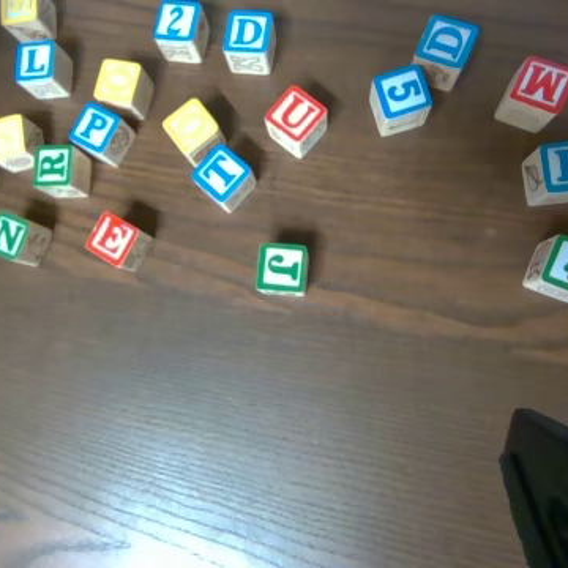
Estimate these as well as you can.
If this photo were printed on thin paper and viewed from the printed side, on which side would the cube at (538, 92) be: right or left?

right

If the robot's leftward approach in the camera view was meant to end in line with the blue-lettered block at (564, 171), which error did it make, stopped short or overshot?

overshot

